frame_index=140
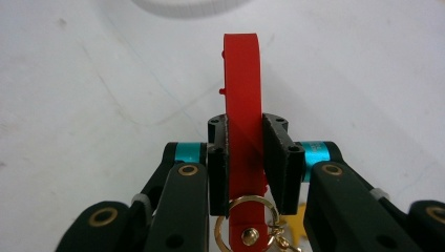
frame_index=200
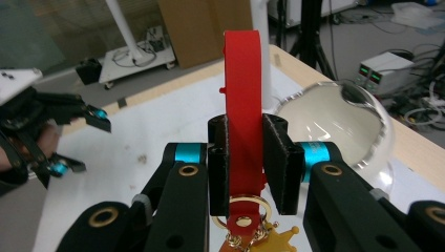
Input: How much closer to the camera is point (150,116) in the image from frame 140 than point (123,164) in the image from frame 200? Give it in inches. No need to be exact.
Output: 9 in
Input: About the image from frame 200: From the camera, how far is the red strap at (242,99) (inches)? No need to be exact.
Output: about 4 in
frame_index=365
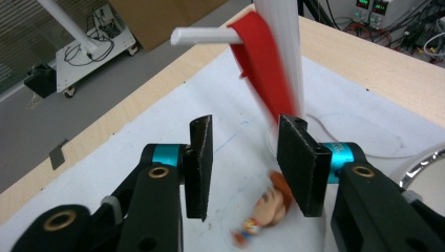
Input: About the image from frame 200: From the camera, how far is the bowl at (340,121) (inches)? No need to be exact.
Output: about 12 in
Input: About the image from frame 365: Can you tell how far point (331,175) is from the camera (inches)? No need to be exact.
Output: about 3 in
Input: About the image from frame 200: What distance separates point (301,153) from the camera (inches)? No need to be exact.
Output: about 3 in
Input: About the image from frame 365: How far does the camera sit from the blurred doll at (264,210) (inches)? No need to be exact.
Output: about 7 in
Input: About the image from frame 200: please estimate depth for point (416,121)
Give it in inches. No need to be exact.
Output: about 45 in
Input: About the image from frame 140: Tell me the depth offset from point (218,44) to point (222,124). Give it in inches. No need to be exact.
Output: about -4 in
